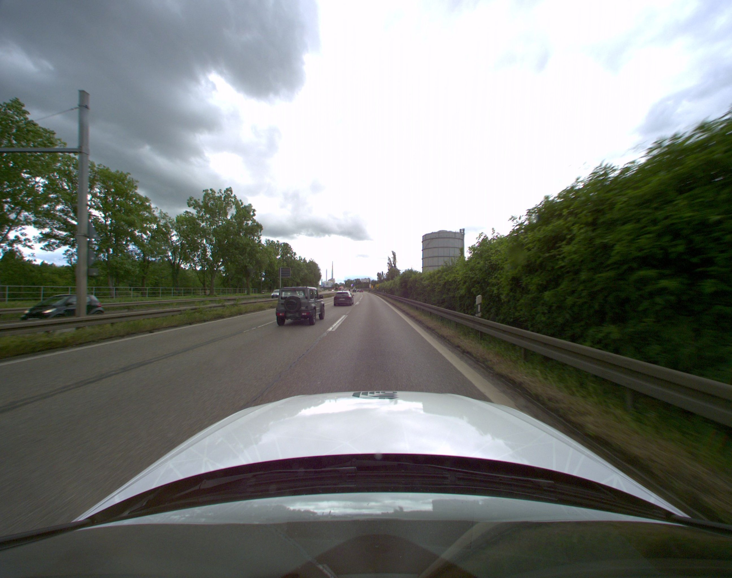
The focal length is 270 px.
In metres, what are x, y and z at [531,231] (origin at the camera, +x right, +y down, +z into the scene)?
(2.85, -0.98, 4.87)

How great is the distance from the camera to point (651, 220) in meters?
2.86

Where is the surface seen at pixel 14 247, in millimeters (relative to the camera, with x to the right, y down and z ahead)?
(-30415, -3325, 23382)

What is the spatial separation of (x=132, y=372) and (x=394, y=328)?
772 cm

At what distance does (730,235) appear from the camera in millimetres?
2462

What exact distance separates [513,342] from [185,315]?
14167 mm

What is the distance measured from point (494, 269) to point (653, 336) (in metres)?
4.35

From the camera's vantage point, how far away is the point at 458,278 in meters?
9.20

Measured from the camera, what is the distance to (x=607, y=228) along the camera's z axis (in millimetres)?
3554

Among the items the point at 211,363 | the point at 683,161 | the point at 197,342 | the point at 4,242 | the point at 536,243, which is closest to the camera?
the point at 683,161

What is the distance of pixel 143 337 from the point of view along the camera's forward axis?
951cm

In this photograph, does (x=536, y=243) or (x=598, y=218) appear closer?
(x=598, y=218)

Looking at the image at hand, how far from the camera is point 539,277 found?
4.93 m

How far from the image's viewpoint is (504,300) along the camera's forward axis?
7.22 meters

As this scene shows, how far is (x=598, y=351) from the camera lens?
375cm

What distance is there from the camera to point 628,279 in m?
3.04

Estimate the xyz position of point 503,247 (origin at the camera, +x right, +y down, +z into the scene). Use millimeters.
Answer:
(2882, -852, 5939)

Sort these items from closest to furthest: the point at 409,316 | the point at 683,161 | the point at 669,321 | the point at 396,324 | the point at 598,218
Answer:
the point at 683,161 < the point at 669,321 < the point at 598,218 < the point at 396,324 < the point at 409,316

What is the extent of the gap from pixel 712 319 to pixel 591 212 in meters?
1.80

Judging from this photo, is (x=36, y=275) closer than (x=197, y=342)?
No

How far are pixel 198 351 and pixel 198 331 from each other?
4.39 metres

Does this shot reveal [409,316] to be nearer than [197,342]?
No

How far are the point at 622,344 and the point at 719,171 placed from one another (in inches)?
76.4
